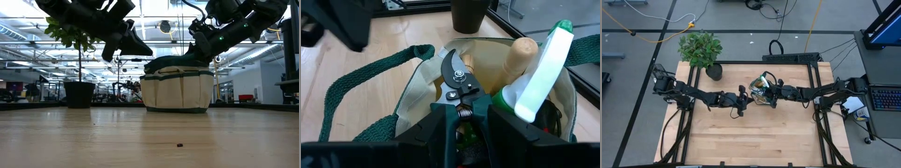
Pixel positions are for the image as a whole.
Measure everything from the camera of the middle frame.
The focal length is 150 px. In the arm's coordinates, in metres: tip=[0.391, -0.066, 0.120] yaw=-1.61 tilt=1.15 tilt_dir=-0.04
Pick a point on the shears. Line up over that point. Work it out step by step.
Shears: pixel (458, 88)
Spot straight below the gripper: (466, 111)
Error right in the image ≈ -0.005 m
Error up in the image ≈ 0.017 m
Image right, in the arm's axes = (cos(yaw), sin(yaw)) = (cos(-1.61), sin(-1.61)) = (-0.039, -0.999)
Image up, in the arm's axes = (-sin(yaw), cos(yaw)) = (0.999, -0.039)
Move = error right × image right + error up × image up = -0.005 × (-0.039, -0.999) + 0.017 × (0.999, -0.039) = (0.017, 0.004) m
Target = tip + move = (0.391, -0.066) + (0.017, 0.004) = (0.408, -0.062) m
Length of the move = √(0.017² + 0.004²) = 0.017 m
Lined up already (within 0.02 m)? 0.017 < 0.02, so yes
